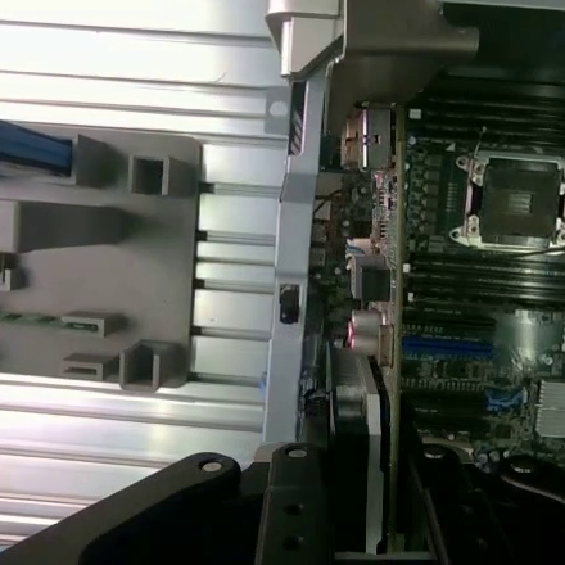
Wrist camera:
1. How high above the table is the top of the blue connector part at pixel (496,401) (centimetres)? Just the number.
2.5
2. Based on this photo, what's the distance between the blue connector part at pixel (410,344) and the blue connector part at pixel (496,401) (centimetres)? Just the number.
8.1
